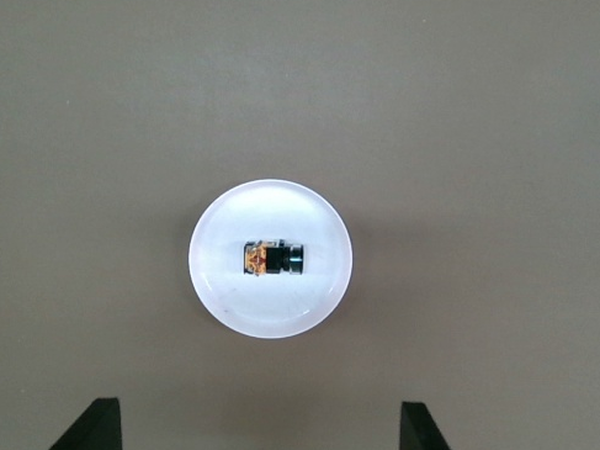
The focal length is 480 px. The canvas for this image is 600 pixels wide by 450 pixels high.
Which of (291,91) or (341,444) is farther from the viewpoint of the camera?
(341,444)

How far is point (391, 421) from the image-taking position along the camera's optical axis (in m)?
0.594

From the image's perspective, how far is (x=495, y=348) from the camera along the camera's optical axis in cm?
58.7

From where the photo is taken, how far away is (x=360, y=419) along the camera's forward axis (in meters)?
0.592

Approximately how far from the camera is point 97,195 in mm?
535

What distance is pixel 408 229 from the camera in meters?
0.559

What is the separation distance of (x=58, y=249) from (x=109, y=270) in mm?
61

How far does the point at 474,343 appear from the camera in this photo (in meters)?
0.584

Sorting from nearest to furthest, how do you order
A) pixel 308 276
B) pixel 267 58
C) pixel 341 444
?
pixel 267 58, pixel 308 276, pixel 341 444

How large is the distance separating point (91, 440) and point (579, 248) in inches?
23.43

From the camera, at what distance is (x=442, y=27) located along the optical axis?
1.723 feet

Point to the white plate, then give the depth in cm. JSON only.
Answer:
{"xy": [221, 274], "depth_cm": 55.0}

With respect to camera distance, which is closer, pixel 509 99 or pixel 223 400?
pixel 509 99

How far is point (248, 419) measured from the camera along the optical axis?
1.922 feet

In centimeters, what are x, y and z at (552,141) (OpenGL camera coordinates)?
(29.0, 9.6, -55.0)

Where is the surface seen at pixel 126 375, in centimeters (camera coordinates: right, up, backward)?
(-21.1, -18.3, -57.0)

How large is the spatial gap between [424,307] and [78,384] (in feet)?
1.412

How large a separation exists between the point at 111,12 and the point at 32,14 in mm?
82
